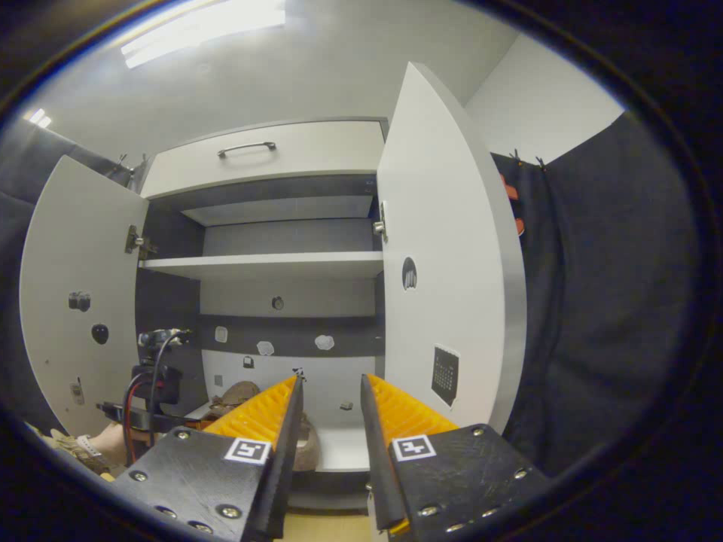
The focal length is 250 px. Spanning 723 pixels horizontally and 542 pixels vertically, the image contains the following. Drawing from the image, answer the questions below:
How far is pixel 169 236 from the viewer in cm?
44.6

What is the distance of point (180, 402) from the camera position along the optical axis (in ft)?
1.308

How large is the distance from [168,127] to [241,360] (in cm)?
162.7

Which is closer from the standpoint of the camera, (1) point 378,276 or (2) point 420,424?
(2) point 420,424

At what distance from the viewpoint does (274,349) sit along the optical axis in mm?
582

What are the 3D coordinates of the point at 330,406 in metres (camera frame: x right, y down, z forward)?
(-0.071, 0.414, 0.560)

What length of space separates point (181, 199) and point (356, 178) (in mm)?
373

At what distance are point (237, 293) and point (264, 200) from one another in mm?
304

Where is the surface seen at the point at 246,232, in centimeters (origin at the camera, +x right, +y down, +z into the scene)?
(-32.7, -12.7, 63.4)

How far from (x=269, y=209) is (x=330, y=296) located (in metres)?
0.297

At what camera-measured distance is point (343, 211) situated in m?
0.600

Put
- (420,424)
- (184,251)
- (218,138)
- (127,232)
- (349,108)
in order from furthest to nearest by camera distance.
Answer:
1. (349,108)
2. (184,251)
3. (218,138)
4. (127,232)
5. (420,424)

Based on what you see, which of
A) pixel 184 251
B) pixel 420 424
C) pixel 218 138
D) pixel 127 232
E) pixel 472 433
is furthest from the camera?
pixel 184 251

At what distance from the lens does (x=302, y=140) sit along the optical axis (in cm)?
39.1

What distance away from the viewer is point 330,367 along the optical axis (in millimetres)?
583

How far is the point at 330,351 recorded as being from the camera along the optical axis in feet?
1.939

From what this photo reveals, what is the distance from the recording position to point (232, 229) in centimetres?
63.2

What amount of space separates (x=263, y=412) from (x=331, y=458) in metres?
0.444

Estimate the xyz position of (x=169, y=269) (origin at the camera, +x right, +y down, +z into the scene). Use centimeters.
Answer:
(-41.3, -0.6, 40.8)

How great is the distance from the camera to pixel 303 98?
112.7cm

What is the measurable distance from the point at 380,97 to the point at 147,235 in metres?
1.538

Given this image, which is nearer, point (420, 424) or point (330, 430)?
point (420, 424)

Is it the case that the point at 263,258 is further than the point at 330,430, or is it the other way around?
the point at 330,430
